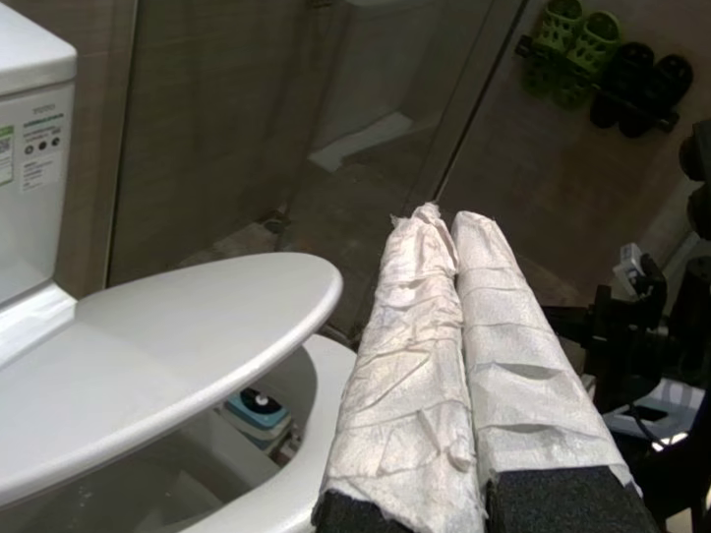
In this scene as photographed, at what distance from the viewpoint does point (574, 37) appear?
137.1 centimetres

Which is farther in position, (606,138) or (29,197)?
(606,138)

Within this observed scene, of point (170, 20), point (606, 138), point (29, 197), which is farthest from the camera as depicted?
point (606, 138)

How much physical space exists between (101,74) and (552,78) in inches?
38.15

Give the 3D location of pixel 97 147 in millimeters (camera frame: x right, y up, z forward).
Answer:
(-407, 191, 1036)

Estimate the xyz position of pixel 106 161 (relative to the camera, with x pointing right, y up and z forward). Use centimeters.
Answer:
(-40.3, 17.1, 106.1)

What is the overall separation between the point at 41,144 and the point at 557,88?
115.9cm

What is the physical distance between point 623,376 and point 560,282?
1.087m

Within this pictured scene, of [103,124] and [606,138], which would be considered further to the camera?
[606,138]

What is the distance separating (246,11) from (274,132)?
1.062 ft

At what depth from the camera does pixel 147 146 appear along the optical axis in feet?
3.618

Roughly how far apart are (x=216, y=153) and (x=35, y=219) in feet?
2.001

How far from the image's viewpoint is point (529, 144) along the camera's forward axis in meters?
1.543

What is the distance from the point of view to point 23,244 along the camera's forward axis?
2.321ft

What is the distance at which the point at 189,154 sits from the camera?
1214 mm

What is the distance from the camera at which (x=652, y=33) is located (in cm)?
130.3

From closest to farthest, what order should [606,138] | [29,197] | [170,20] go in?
[29,197]
[170,20]
[606,138]

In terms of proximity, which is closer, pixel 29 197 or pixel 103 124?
pixel 29 197

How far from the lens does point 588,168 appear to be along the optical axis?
1490 millimetres

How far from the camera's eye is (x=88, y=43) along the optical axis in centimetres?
92.7

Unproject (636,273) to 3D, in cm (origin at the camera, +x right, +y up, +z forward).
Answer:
(26.0, -0.7, 57.7)

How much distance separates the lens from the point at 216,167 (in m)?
1.308

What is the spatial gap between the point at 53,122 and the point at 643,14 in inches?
46.33
